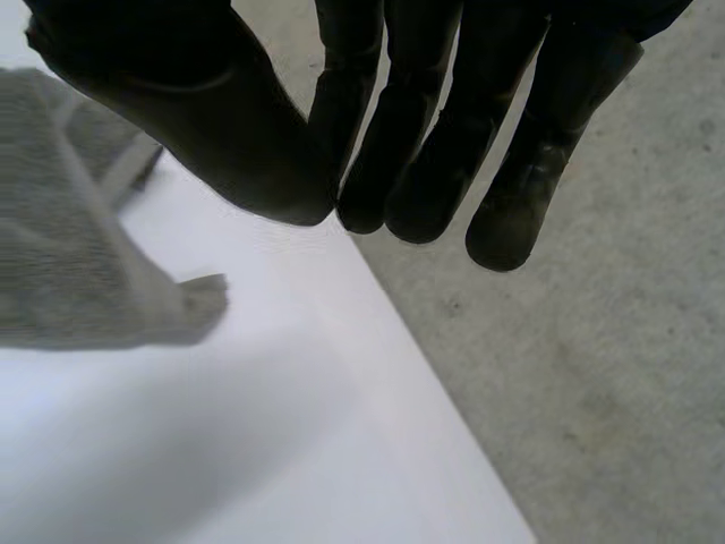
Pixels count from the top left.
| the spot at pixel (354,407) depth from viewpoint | 19 inches |
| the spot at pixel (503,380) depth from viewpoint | 22 inches |
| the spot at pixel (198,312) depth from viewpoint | 16 inches |
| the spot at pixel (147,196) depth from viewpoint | 18 inches |
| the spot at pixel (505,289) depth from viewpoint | 22 inches |
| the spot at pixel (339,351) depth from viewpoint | 20 inches |
